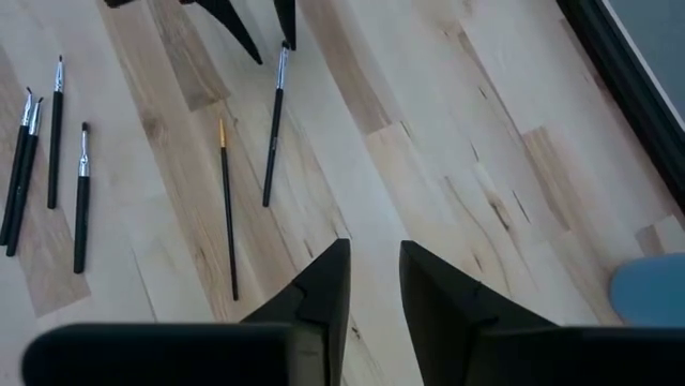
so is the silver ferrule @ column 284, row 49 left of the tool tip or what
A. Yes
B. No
A.
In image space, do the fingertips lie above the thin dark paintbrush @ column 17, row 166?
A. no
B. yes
A.
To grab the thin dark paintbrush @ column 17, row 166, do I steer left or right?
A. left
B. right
A.
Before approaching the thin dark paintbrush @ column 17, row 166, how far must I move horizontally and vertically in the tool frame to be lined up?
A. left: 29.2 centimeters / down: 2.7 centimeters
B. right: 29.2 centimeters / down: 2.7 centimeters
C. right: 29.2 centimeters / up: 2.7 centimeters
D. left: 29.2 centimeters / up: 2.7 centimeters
A.
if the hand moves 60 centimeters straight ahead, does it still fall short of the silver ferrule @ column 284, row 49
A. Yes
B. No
B.
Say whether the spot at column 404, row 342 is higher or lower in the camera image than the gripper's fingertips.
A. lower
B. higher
A.
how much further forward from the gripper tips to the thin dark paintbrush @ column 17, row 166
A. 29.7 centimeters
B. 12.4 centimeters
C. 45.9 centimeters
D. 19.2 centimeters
D.
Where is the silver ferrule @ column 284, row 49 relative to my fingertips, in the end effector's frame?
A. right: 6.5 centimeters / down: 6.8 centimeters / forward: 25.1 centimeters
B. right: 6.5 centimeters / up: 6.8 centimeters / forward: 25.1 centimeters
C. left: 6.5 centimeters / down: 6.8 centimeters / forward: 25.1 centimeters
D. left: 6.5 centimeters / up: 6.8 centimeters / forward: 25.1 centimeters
D.
